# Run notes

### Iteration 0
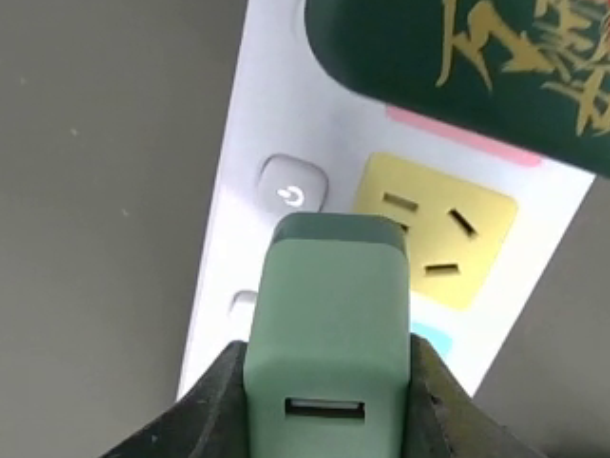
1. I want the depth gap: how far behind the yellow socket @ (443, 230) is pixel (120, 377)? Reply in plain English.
Roughly 10.7 cm farther from the camera.
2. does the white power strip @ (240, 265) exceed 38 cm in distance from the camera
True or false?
False.
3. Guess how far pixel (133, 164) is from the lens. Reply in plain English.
21.6 cm.
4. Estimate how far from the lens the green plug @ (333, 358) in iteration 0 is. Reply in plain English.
Depth: 11.7 cm.

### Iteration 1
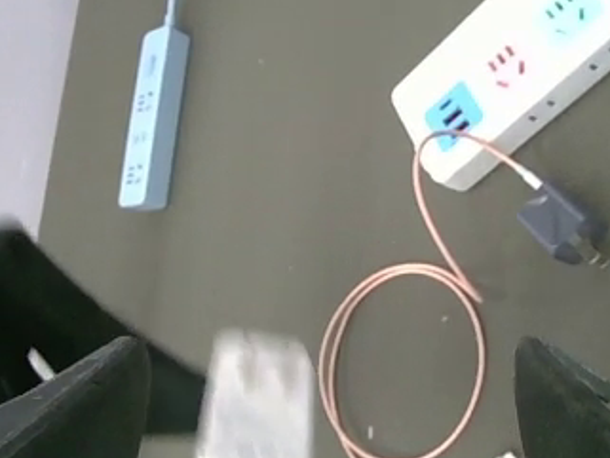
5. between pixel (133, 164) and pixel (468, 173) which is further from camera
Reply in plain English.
The farther one is pixel (133, 164).
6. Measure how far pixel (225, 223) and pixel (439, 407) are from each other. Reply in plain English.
26.5 cm
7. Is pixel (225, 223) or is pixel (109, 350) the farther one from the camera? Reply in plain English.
That's pixel (225, 223).

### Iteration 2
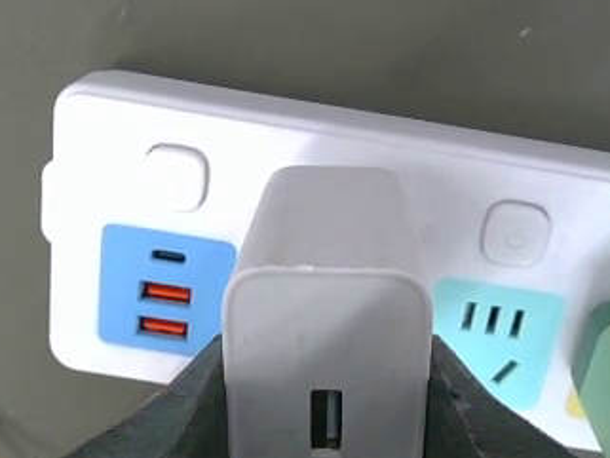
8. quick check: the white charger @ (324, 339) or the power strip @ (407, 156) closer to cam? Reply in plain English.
The white charger, by the look of it.
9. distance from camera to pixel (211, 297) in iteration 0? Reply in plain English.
Depth: 19.4 cm.
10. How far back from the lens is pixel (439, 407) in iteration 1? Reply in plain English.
Roughly 43.7 cm from the viewpoint.
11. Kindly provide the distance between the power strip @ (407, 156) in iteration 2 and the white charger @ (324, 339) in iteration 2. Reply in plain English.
It's about 7.5 cm.
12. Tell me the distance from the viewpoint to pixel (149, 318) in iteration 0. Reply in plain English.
Around 25.0 cm.
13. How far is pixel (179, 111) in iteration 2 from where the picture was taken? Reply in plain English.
17.7 cm from the camera.
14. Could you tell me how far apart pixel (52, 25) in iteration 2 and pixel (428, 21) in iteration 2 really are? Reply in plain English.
About 9.9 cm apart.
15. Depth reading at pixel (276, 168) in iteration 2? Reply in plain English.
Pixel (276, 168) in iteration 2 sits about 17.8 cm away.
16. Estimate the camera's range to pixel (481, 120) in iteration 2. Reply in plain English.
19.9 cm from the camera.
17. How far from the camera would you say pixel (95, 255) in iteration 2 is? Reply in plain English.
That's 19.2 cm.
